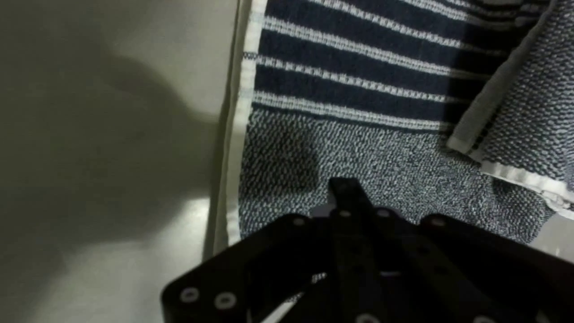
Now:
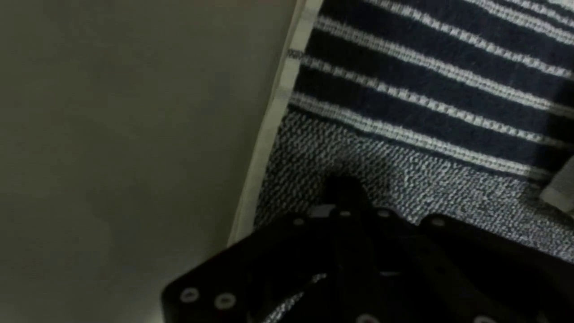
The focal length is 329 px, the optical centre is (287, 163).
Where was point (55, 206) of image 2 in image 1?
out of view
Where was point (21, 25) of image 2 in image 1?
out of view
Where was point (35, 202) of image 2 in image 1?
out of view
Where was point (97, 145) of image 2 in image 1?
out of view
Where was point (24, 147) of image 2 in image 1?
out of view
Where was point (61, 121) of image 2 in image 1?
out of view
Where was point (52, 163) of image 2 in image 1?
out of view
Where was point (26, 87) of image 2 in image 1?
out of view
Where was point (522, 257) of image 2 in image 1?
on the gripper
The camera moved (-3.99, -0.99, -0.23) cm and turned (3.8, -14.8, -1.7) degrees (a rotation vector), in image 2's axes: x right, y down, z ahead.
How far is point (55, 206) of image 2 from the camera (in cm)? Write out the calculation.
Same point in image 1: out of view, so can't triangulate
Estimated depth ≈ 14.8 cm
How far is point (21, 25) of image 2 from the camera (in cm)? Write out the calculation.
Same point in image 1: out of view, so can't triangulate
Estimated depth ≈ 13.8 cm
